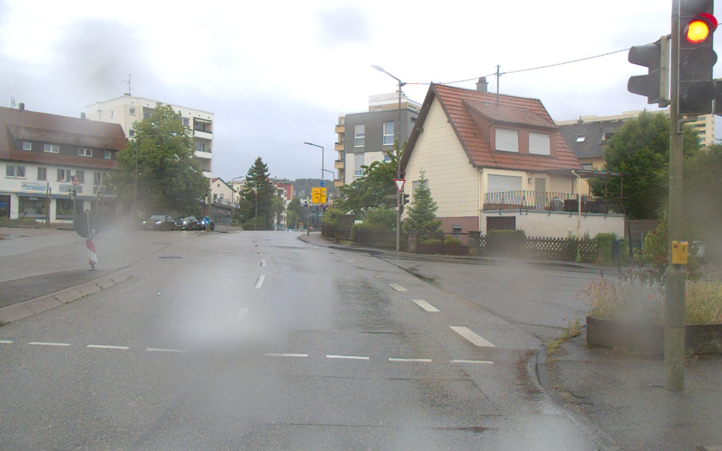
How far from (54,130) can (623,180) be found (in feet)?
213

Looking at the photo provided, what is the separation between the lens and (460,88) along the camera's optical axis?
3665cm

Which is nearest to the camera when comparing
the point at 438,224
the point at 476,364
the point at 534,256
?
the point at 476,364

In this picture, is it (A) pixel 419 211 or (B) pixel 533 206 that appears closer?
(A) pixel 419 211

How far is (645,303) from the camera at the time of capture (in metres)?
7.38

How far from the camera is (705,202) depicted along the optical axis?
28439 mm

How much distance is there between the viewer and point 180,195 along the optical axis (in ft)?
242

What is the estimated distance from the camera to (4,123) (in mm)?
71371

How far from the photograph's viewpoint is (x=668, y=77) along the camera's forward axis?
218 inches

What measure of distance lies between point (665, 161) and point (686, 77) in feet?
121

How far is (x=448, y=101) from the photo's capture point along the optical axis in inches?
1385

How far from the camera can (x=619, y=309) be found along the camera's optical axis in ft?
24.7

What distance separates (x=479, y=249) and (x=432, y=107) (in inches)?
433

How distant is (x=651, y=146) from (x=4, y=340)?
39857 millimetres

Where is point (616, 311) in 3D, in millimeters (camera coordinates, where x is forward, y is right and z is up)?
(7425, 3050, -983)

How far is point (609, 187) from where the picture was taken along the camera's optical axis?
4055 centimetres

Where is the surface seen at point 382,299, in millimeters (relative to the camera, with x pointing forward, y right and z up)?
(12085, 410, -1367)

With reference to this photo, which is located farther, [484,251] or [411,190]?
[411,190]

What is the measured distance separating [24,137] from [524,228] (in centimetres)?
6220

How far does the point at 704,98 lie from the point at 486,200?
1090 inches

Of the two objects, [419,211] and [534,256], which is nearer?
[534,256]

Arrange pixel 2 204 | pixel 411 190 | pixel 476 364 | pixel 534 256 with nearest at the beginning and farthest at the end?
pixel 476 364, pixel 534 256, pixel 411 190, pixel 2 204

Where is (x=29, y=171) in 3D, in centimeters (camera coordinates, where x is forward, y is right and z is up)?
(7022, -3732, 581)
